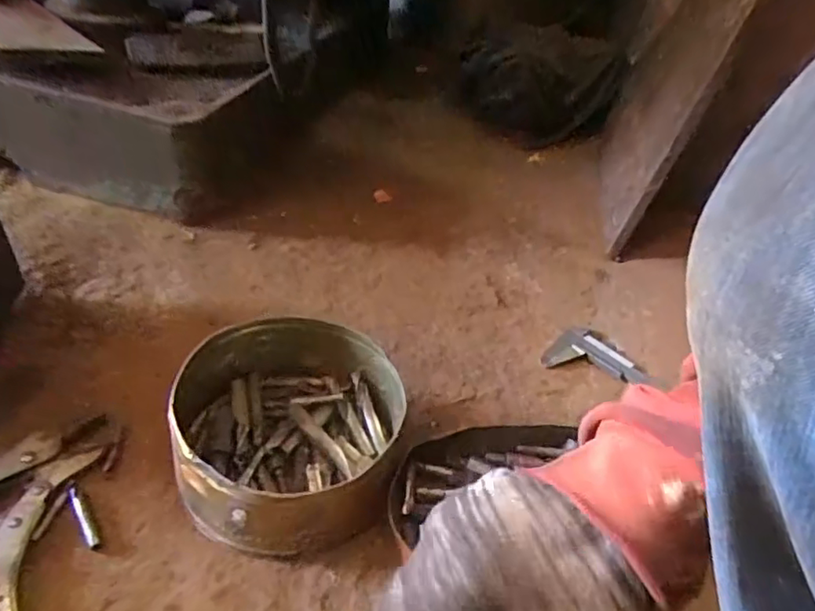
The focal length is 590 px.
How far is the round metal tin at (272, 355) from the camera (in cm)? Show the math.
Opposite edges: (166, 415), (406, 415)
True size ~ 20.8 cm
Size in the image = 406 - 166 = 240 px
Distance = focal length * true size / size in the image = 590 * 20.8 / 240 = 51.1 cm
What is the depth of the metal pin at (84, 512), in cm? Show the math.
Opposite edges: (72, 483), (97, 549)
True size ~ 5.5 cm
Size in the image = sqrt((97 - 72)**2 + (549 - 483)**2) = 71 px
Distance = focal length * true size / size in the image = 590 * 5.5 / 71 = 45.7 cm
